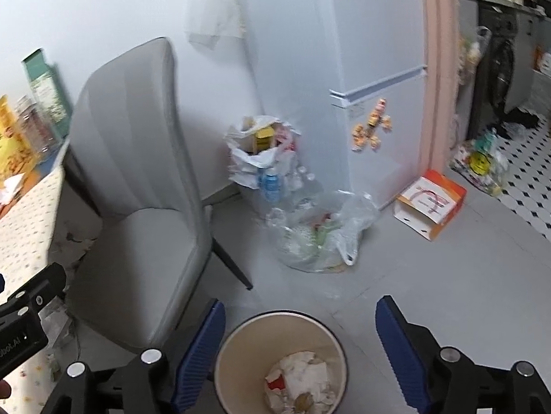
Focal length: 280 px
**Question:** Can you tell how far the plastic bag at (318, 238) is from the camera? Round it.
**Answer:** around 38 inches

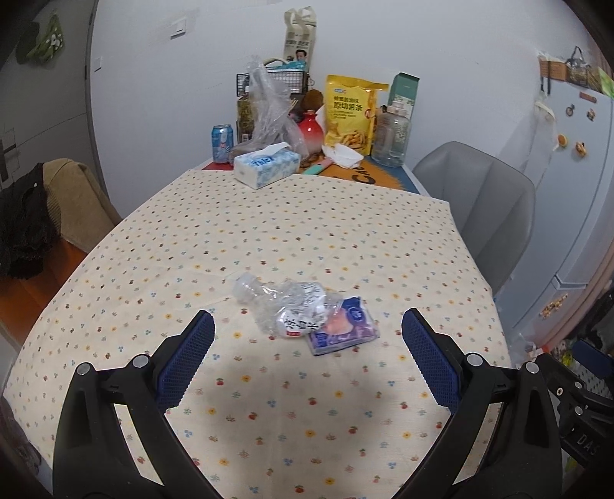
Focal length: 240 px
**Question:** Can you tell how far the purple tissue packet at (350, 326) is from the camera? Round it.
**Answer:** around 9 inches

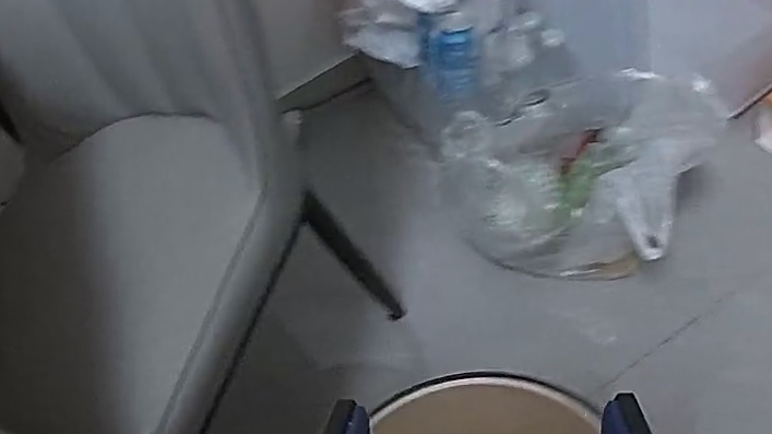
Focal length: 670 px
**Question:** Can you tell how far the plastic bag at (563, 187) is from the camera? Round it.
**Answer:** around 36 inches

